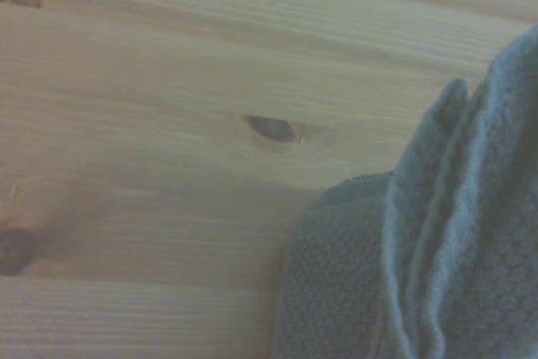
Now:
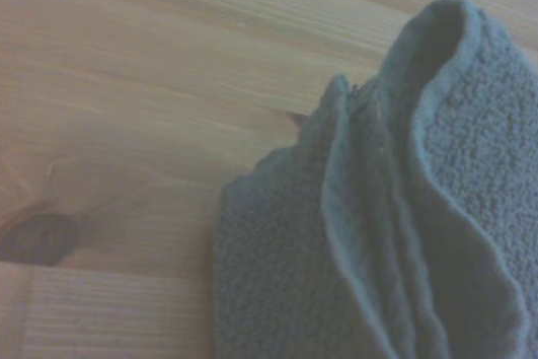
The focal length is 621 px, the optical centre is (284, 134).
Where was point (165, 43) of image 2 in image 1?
[128, 55]
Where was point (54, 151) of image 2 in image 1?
[19, 171]
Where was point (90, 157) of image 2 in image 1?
[51, 174]
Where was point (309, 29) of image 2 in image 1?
[276, 26]
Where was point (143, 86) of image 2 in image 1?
[104, 101]
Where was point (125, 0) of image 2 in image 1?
[92, 16]
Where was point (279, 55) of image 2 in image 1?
[241, 56]
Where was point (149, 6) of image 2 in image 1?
[115, 19]
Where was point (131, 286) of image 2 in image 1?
[81, 291]
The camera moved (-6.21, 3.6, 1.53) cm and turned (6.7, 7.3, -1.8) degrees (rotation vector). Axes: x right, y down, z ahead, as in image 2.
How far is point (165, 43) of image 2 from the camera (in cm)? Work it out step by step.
Match in image 1: (128, 55)
Lens distortion: small
Corrected for the turn = (128, 55) rotated by (-6.7, -7.3, 1.8) degrees = (44, 120)
Disparity in x = 44 - 165 = -121 px
Pixels from centre = 44 - 284 = -240 px
Depth = (focal length × move right - pixels from centre × move ahead) / disparity = (621 × (-6.21) - (-240) × 1.53) / (-121) = (-3856.41 - (-367.2)) / (-121) = -3489.21 / (-121) = 28.8 cm
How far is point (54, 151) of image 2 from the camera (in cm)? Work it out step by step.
Match in image 1: (19, 171)
Lens distortion: small
Corrected for the turn = (19, 171) rotated by (-6.7, -7.3, 1.8) degrees = (-87, 239)
Disparity in x = -87 - 54 = -141 px
Pixels from centre = -87 - 284 = -371 px
Depth = (focal length × move right - pixels from centre × move ahead) / disparity = (621 × (-6.21) - (-371) × 1.53) / (-141) = (-3856.41 - (-567.63)) / (-141) = -3288.78 / (-141) = 23.3 cm
